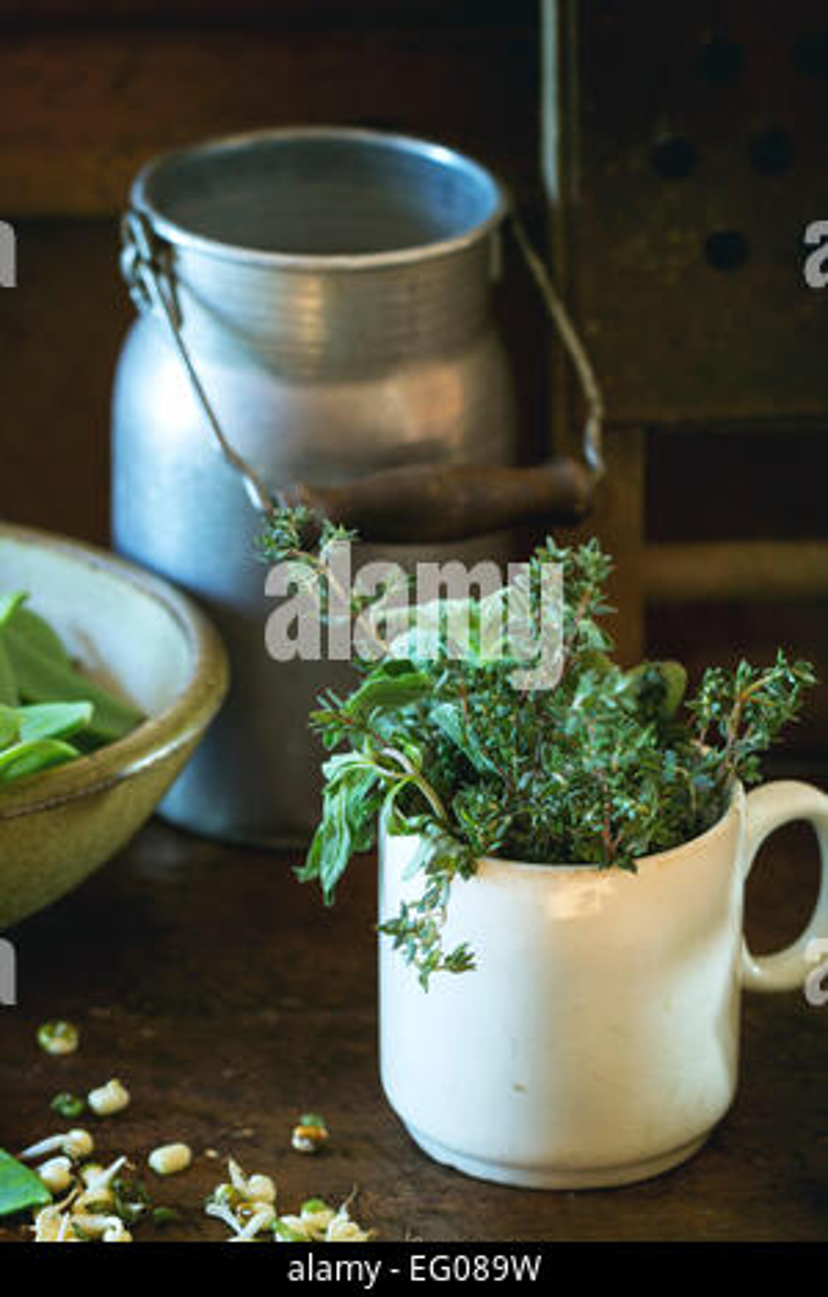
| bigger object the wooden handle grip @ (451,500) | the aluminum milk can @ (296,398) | The aluminum milk can |
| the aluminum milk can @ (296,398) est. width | 11.4 centimeters |
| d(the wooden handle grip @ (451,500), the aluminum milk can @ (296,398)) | 5.3 centimeters |
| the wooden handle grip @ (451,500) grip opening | 2.0 centimeters |
